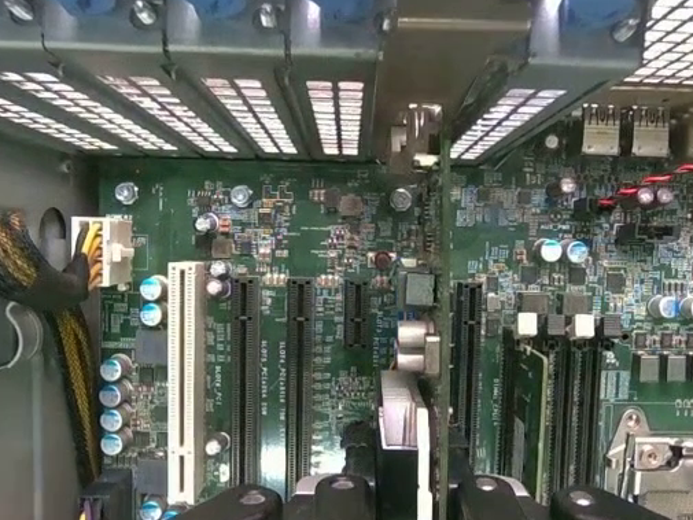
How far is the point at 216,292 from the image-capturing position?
193 mm

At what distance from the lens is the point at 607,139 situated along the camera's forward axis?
18.4 cm

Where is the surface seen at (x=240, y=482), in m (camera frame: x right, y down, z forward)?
(-0.039, 0.083, 0.200)

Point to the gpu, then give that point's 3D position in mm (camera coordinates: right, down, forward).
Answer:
[416,452], at (15, 42, 117)

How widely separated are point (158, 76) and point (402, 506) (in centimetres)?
10.1

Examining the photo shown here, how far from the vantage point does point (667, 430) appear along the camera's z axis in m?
0.201

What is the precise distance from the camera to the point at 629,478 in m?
0.198

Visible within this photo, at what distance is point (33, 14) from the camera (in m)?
0.093

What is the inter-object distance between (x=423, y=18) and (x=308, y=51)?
0.020 metres

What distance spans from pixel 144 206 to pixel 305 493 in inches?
5.17

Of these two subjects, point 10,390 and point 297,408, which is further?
point 297,408

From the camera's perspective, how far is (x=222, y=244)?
201 millimetres

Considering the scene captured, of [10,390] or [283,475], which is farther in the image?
[283,475]

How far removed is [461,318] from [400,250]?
34mm

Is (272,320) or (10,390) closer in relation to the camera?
(10,390)

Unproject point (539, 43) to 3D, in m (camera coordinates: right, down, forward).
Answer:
(0.033, -0.037, 0.092)

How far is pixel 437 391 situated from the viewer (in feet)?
0.398

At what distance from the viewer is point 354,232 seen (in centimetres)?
20.2
